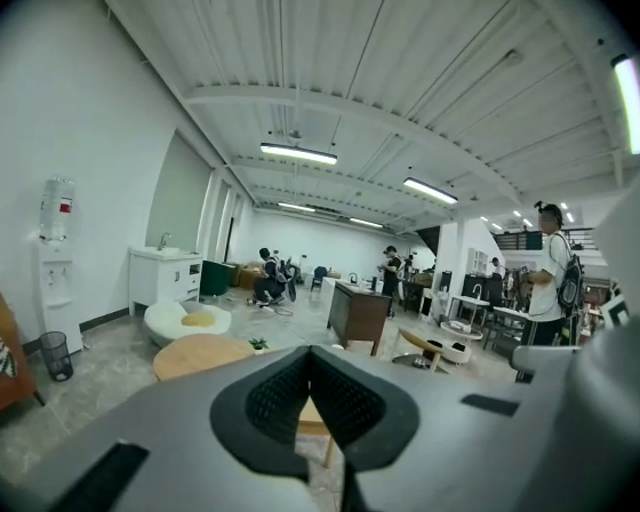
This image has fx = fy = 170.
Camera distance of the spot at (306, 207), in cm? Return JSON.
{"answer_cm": 466.7}

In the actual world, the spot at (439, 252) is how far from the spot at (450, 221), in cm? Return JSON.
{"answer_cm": 93.1}

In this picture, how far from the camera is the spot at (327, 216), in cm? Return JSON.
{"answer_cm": 482.2}

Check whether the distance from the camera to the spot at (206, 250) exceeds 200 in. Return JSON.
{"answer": false}

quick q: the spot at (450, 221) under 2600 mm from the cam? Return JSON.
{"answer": false}

